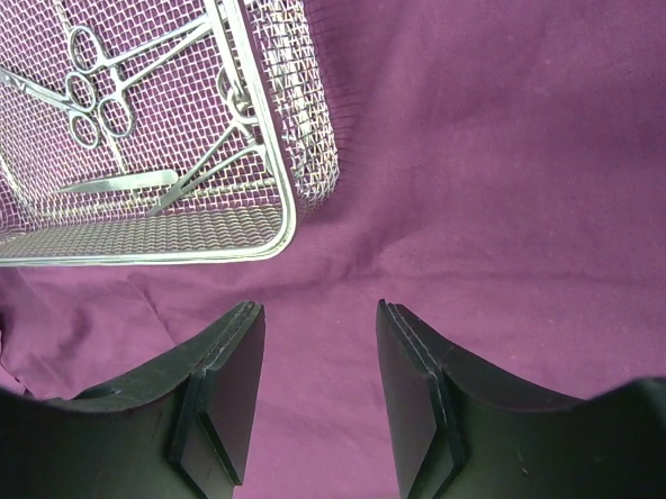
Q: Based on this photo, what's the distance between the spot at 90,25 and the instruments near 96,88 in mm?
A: 37
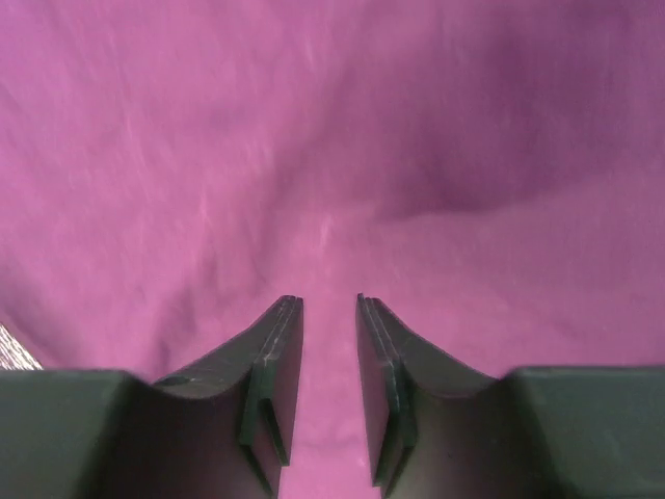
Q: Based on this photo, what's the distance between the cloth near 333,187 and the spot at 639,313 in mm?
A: 146
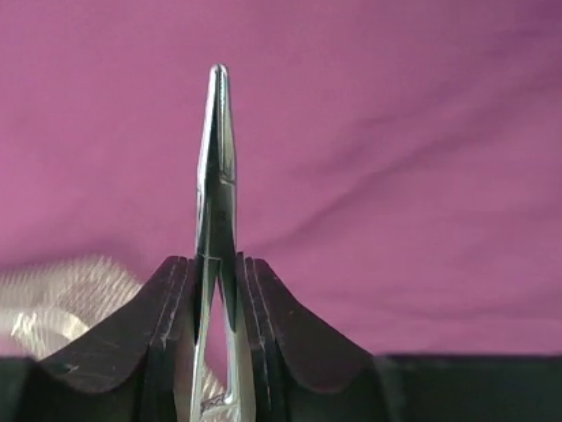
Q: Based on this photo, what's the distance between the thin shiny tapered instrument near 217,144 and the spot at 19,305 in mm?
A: 376
